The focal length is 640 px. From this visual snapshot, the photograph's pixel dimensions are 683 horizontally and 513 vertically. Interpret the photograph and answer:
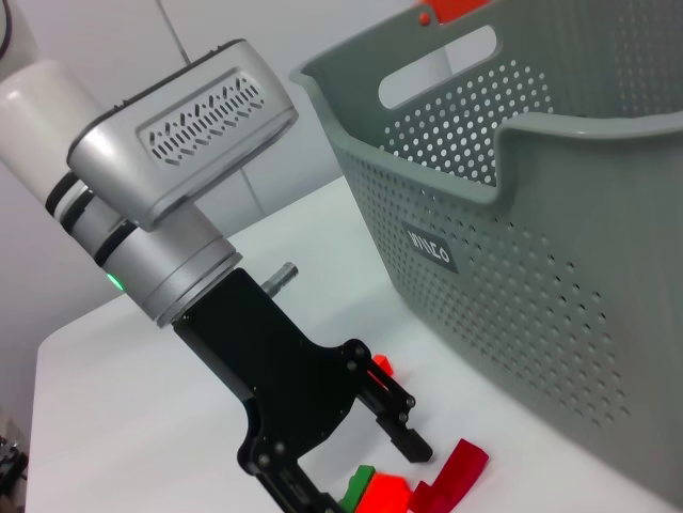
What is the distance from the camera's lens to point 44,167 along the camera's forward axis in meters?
0.305

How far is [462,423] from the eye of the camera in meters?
0.367

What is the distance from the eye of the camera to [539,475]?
319 mm

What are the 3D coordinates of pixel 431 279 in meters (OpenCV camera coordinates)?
(0.049, 0.012, 0.375)

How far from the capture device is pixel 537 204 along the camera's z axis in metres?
0.222

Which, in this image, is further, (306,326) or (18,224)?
(18,224)

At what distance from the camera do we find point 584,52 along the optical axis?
0.513 m

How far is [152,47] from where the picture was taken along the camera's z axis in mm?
694

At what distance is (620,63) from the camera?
49.8 cm

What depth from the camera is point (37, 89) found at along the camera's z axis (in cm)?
30.7

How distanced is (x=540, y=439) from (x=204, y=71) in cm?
24.4

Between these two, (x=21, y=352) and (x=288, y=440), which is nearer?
(x=288, y=440)

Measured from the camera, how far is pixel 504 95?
0.526 meters

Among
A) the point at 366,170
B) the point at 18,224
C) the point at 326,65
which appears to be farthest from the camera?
the point at 18,224

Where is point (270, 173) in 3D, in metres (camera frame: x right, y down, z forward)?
(-0.095, -0.103, 0.787)

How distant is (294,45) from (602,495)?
59.9 cm

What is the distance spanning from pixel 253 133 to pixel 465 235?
105 mm

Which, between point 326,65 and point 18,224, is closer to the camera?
point 326,65

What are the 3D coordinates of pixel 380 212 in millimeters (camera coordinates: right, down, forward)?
(20, -29, 403)

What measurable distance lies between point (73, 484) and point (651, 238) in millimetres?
429

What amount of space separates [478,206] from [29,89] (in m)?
0.214

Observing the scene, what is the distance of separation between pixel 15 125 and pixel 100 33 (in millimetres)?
418

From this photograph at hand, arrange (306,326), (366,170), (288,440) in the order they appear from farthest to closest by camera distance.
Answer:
(306,326) > (366,170) > (288,440)
